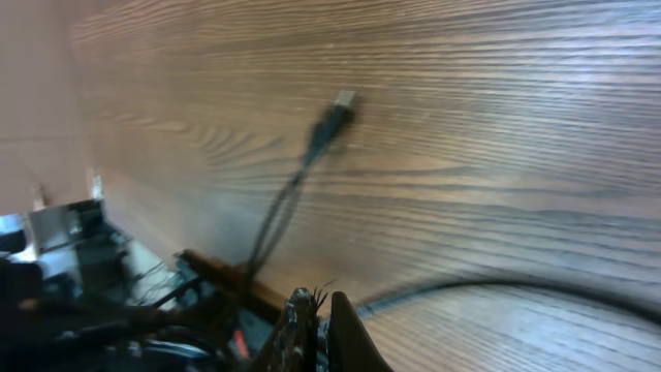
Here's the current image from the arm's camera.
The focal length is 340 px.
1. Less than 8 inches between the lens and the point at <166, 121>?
no
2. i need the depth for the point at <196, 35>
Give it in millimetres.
383 millimetres
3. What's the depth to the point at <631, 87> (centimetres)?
15.8 centimetres
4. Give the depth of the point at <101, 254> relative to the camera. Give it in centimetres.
318.0 centimetres
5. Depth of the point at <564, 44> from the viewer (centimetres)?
17.1 centimetres
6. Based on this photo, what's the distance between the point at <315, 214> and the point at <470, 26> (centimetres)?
19.7 centimetres
